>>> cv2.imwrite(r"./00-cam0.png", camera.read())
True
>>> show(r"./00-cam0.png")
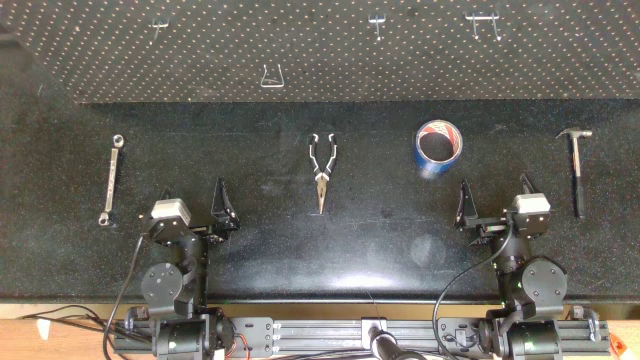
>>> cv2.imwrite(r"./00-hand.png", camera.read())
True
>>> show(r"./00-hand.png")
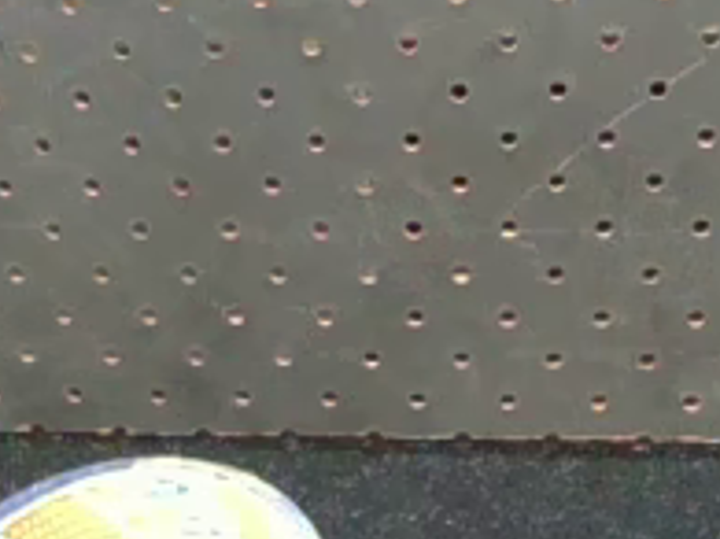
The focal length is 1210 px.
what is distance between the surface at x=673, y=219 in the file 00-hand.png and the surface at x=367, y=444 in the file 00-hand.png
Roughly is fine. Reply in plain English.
That's roughly 4 inches.
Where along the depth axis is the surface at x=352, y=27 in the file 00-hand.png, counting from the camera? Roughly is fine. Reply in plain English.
12 inches, roughly.
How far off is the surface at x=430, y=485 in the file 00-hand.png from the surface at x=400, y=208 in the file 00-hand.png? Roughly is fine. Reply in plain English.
Roughly 3 inches in a straight line.
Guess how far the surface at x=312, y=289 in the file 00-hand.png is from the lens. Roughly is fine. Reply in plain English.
13 inches or so.
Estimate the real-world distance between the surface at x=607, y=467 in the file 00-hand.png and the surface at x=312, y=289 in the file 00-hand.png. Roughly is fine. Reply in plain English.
approx 4 inches
